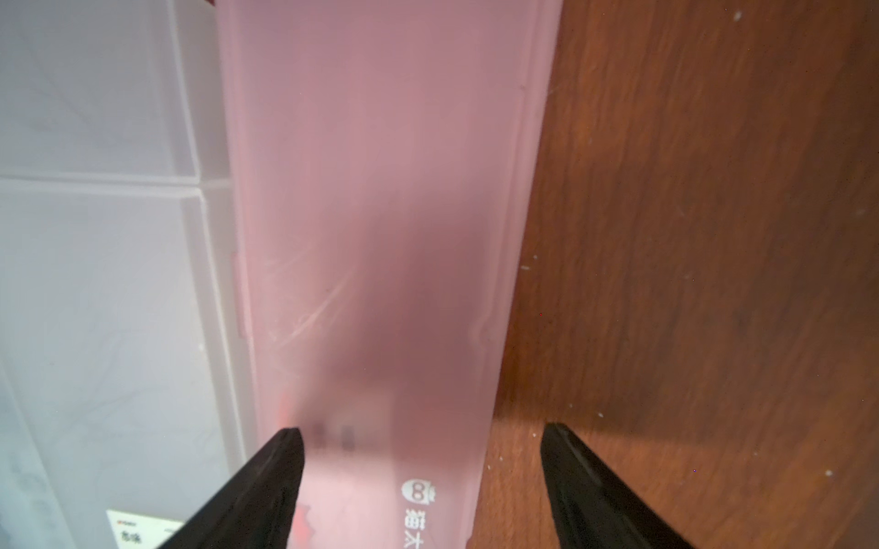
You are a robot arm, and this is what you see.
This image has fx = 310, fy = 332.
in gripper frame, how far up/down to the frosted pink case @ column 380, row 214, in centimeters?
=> 6 centimeters up
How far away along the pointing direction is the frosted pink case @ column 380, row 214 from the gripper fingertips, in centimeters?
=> ~2 centimeters
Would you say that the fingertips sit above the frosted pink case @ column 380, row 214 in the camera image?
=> No
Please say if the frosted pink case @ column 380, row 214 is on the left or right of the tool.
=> Left
